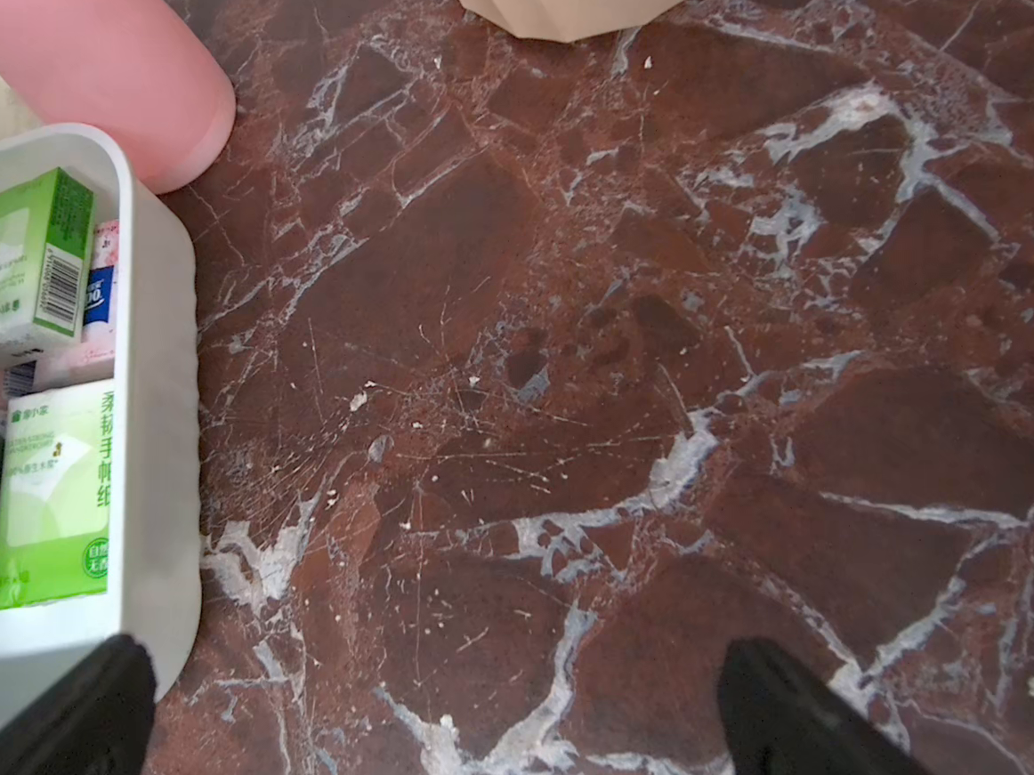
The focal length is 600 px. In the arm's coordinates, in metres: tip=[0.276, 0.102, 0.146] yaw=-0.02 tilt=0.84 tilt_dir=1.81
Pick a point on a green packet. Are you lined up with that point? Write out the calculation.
Green packet: pixel (54, 508)
Where the gripper would land, going straight down: (544, 594)
Gap right in the image ≈ -0.168 m
Gap up in the image ≈ 0.027 m
Image right, in the arm's axes = (cos(yaw), sin(yaw)) = (cos(-0.02), sin(-0.02)) = (1.000, -0.020)
Image up, in the arm's axes = (-sin(yaw), cos(yaw)) = (0.020, 1.000)
Move = gap right × image right + gap up × image up = -0.168 × (1.000, -0.020) + 0.027 × (0.020, 1.000) = (-0.167, 0.030) m
Goal = tip + move = (0.276, 0.102) + (-0.167, 0.030) = (0.109, 0.132) m
Length of the move = √((-0.167)² + 0.030²) = 0.170 m
Lined up (within 0.02 m)? 0.170 ≥ 0.02, so no
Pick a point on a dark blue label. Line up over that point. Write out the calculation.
Dark blue label: pixel (101, 275)
Where the gripper would land, going straight down: (544, 594)
Gap right in the image ≈ -0.194 m
Gap up in the image ≈ 0.125 m
Image right, in the arm's axes = (cos(yaw), sin(yaw)) = (cos(-0.02), sin(-0.02)) = (1.000, -0.020)
Image up, in the arm's axes = (-sin(yaw), cos(yaw)) = (0.020, 1.000)
Move = gap right × image right + gap up × image up = -0.194 × (1.000, -0.020) + 0.125 × (0.020, 1.000) = (-0.192, 0.129) m
Goal = tip + move = (0.276, 0.102) + (-0.192, 0.129) = (0.084, 0.231) m
Length of the move = √((-0.192)² + 0.129²) = 0.231 m
Already lined up (within 0.02 m)? 0.231 ≥ 0.02, so no
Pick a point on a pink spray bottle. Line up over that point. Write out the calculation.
Pink spray bottle: pixel (90, 44)
Where the gripper would land, going straight down: (544, 594)
Gap right in the image ≈ -0.173 m
Gap up in the image ≈ 0.205 m
Image right, in the arm's axes = (cos(yaw), sin(yaw)) = (cos(-0.02), sin(-0.02)) = (1.000, -0.020)
Image up, in the arm's axes = (-sin(yaw), cos(yaw)) = (0.020, 1.000)
Move = gap right × image right + gap up × image up = -0.173 × (1.000, -0.020) + 0.205 × (0.020, 1.000) = (-0.169, 0.208) m
Goal = tip + move = (0.276, 0.102) + (-0.169, 0.208) = (0.107, 0.310) m
Length of the move = √((-0.169)² + 0.208²) = 0.268 m
Already lined up (within 0.02 m)? 0.268 ≥ 0.02, so no
